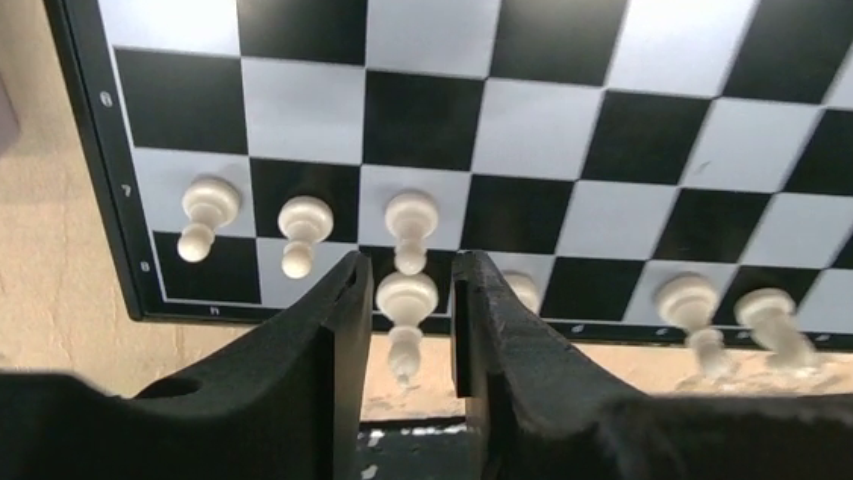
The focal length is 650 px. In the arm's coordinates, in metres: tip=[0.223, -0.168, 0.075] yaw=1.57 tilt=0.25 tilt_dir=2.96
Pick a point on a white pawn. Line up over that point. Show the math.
White pawn: at (305, 220)
Going straight down, the gripper lands at: (419, 157)
Error right in the picture: about -0.034 m
Error up in the picture: about -0.018 m
Picture right, in the arm's axes = (cos(yaw), sin(yaw)) = (cos(1.57), sin(1.57)) = (0.001, 1.000)
Picture up, in the arm's axes = (-sin(yaw), cos(yaw)) = (-1.000, 0.001)
Move = error right * picture right + error up * picture up = -0.034 * (0.001, 1.000) + (-0.018) * (-1.000, 0.001) = (0.018, -0.034) m
New position = tip + move = (0.223, -0.168) + (0.018, -0.034) = (0.241, -0.202) m
Distance to move = sqrt(0.018^2 + (-0.034)^2) = 0.038 m
Lined up before moving (within 0.02 m)? 0.038 >= 0.02, so no
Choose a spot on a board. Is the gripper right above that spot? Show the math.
Board: at (670, 18)
Going straight down, the gripper lands at: (419, 157)
Error right in the picture: about 0.062 m
Error up in the picture: about 0.042 m
Picture right, in the arm's axes = (cos(yaw), sin(yaw)) = (cos(1.57), sin(1.57)) = (0.001, 1.000)
Picture up, in the arm's axes = (-sin(yaw), cos(yaw)) = (-1.000, 0.001)
Move = error right * picture right + error up * picture up = 0.062 * (0.001, 1.000) + 0.042 * (-1.000, 0.001) = (-0.042, 0.062) m
New position = tip + move = (0.223, -0.168) + (-0.042, 0.062) = (0.181, -0.106) m
Distance to move = sqrt((-0.042)^2 + 0.062^2) = 0.075 m
Lined up (within 0.02 m)? 0.075 >= 0.02, so no
